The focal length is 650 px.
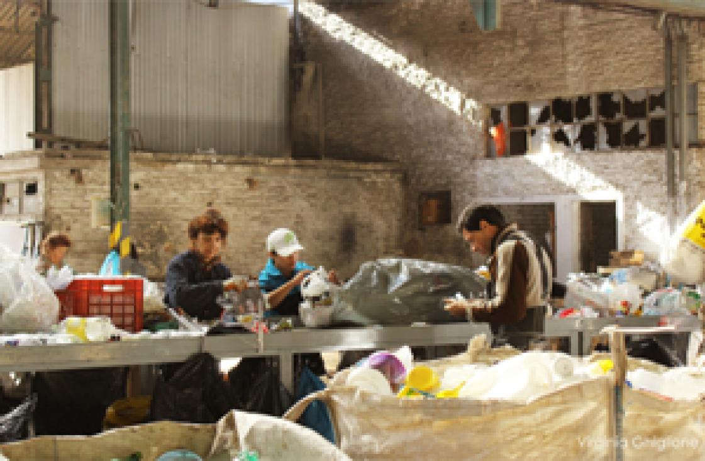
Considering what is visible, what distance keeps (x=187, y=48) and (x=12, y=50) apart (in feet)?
12.8

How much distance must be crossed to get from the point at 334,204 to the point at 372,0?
496cm

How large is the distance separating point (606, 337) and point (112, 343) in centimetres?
410

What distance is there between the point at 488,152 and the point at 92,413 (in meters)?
10.9

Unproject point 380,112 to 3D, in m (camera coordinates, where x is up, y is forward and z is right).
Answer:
(2.73, 14.99, 0.65)

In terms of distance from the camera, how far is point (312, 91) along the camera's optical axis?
15.4m

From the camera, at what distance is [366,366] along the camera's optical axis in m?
2.79

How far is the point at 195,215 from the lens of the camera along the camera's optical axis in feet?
41.4

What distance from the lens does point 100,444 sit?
2195mm

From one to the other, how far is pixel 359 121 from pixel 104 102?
5.64 meters

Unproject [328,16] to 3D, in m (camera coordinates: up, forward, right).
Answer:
(5.14, 15.61, -0.58)

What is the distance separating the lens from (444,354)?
4.08 metres

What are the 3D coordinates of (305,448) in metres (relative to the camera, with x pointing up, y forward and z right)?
(-0.67, 1.99, -0.14)

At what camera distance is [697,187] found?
10734 millimetres

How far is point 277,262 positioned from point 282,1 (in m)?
12.2

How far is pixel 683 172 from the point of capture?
10.7m

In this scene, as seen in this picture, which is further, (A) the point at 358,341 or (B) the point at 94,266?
(B) the point at 94,266

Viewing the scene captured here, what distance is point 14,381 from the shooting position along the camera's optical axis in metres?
4.09

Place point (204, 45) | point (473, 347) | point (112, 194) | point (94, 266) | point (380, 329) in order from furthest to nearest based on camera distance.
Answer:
point (204, 45), point (94, 266), point (112, 194), point (380, 329), point (473, 347)

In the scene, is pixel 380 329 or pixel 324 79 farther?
pixel 324 79

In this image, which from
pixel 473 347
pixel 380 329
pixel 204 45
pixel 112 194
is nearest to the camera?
pixel 473 347

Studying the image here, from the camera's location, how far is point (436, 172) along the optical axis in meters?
14.2

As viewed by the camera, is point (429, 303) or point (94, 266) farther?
point (94, 266)
